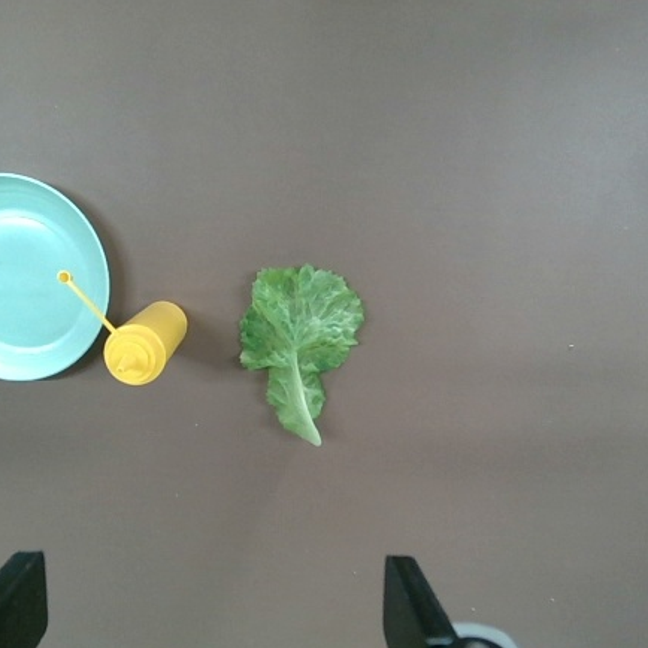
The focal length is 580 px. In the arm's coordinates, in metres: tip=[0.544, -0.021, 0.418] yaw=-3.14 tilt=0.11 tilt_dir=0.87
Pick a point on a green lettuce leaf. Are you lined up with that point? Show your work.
Green lettuce leaf: pixel (297, 333)
Spot straight below the gripper: (272, 338)
Offset right in the picture ≈ 0.024 m
Offset up in the picture ≈ 0.006 m
Picture right, in the arm's axes = (cos(yaw), sin(yaw)) = (cos(-3.14), sin(-3.14)) = (-1.000, -0.002)
Picture up, in the arm's axes = (-sin(yaw), cos(yaw)) = (0.002, -1.000)
Move = offset right × picture right + offset up × picture up = 0.024 × (-1.000, -0.002) + 0.006 × (0.002, -1.000) = (-0.024, -0.006) m
Target = tip + move = (0.544, -0.021) + (-0.024, -0.006) = (0.520, -0.027) m
Length of the move = √((-0.024)² + (-0.006)²) = 0.025 m
Lined up (within 0.02 m)? 0.025 ≥ 0.02, so no
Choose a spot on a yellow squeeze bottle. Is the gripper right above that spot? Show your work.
Yellow squeeze bottle: pixel (144, 342)
Spot straight below the gripper: (272, 338)
Offset right in the picture ≈ -0.091 m
Offset up in the picture ≈ 0.019 m
Picture right, in the arm's axes = (cos(yaw), sin(yaw)) = (cos(-3.14), sin(-3.14)) = (-1.000, -0.002)
Picture up, in the arm's axes = (-sin(yaw), cos(yaw)) = (0.002, -1.000)
Move = offset right × picture right + offset up × picture up = -0.091 × (-1.000, -0.002) + 0.019 × (0.002, -1.000) = (0.091, -0.019) m
Target = tip + move = (0.544, -0.021) + (0.091, -0.019) = (0.635, -0.040) m
Length of the move = √(0.091² + (-0.019)²) = 0.093 m
Lined up (within 0.02 m)? 0.093 ≥ 0.02, so no
